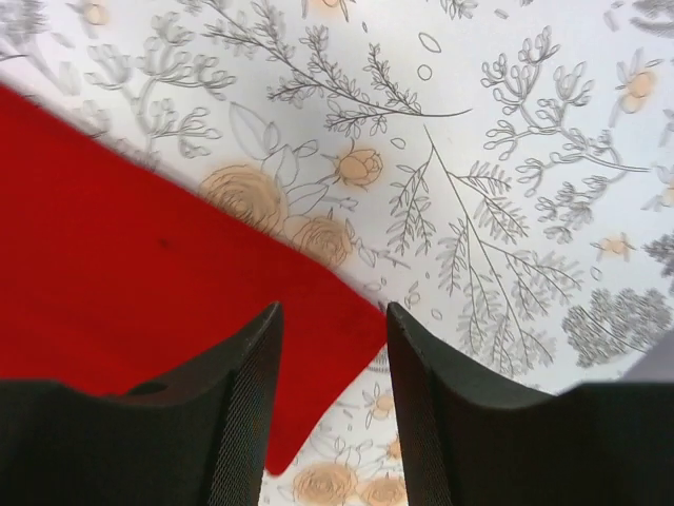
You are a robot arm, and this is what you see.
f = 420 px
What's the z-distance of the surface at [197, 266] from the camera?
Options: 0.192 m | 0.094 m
0.192 m
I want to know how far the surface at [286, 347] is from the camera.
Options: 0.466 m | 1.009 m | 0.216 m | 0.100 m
0.216 m
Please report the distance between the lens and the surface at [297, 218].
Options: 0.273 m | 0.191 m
0.191 m
